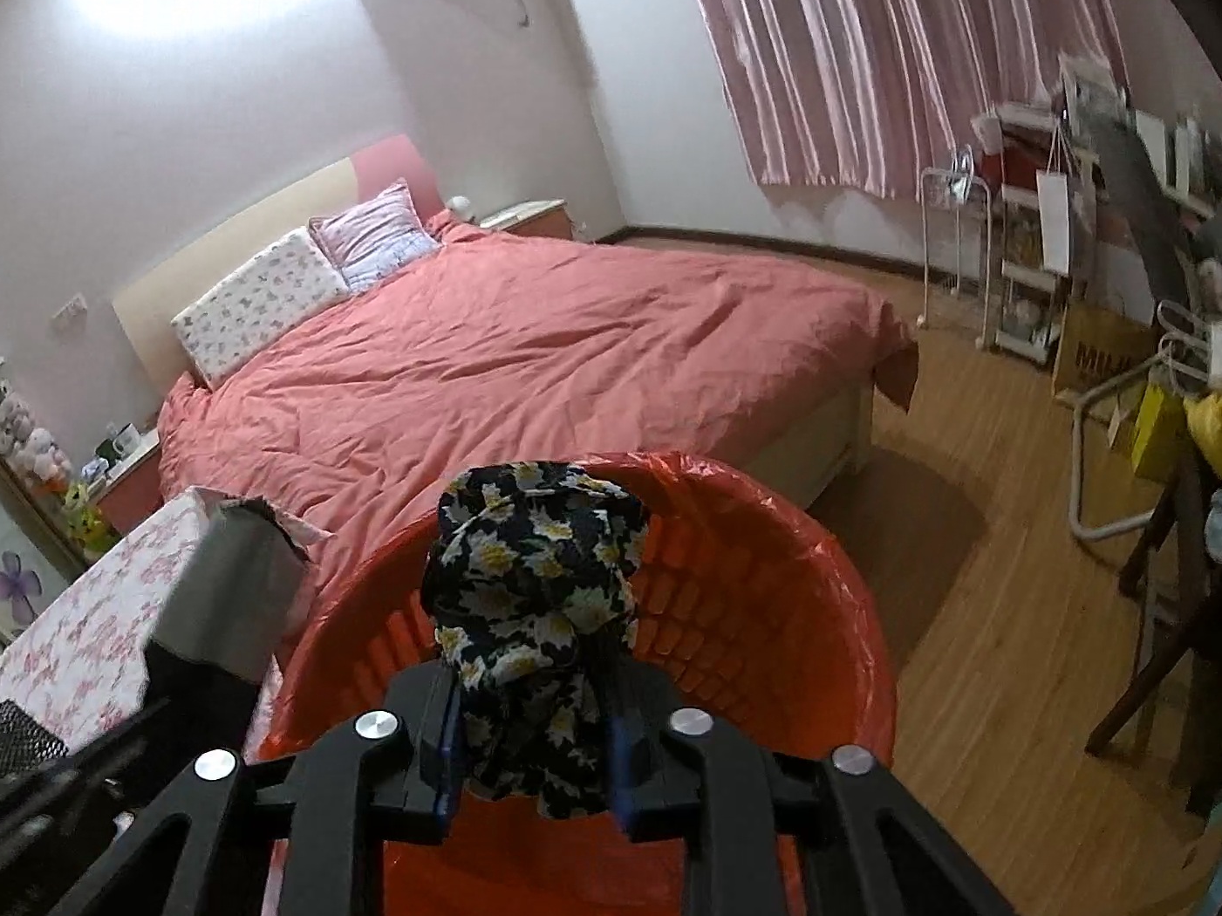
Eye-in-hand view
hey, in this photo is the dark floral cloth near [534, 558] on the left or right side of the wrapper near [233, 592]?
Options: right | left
right
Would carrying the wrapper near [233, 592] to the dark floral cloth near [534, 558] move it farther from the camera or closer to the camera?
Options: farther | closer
closer
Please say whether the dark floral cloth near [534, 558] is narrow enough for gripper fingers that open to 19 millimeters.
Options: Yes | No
No
